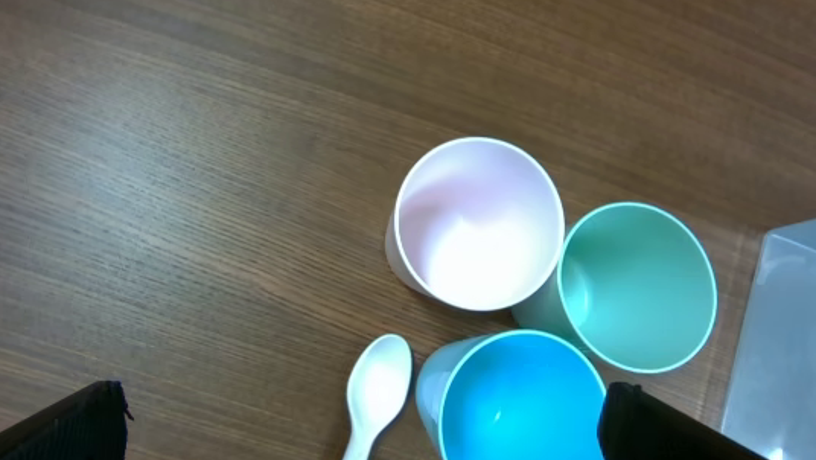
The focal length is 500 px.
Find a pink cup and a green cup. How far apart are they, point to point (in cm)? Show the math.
Pink cup: pixel (475, 232), depth: about 28.9 cm
Green cup: pixel (624, 300), depth: about 26.8 cm
Difference across the image: about 8.5 cm
Depth difference = 28.9 - 26.8 = 2.1 cm
Distance = sqrt(difference across the image^2 + depth difference^2) = sqrt(8.5^2 + 2.1^2) = 8.8 cm
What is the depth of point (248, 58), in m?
0.301
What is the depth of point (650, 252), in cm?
24.1
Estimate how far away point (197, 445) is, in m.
0.261
